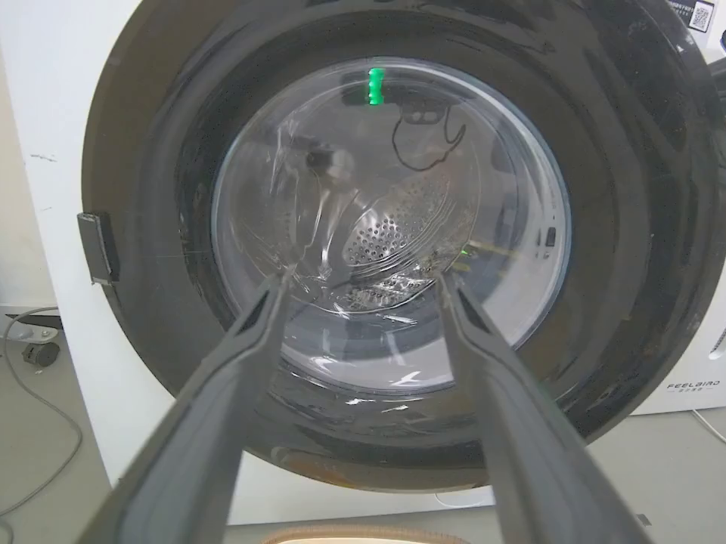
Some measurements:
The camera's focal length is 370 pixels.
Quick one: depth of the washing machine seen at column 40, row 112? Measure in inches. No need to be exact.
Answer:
11 in
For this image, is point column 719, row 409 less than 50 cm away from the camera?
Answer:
No
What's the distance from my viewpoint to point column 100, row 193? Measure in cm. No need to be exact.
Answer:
29 cm
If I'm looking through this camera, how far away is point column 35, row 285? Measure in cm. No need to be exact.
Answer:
89 cm
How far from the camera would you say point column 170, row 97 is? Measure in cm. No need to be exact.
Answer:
27 cm
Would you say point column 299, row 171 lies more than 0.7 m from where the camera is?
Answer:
No
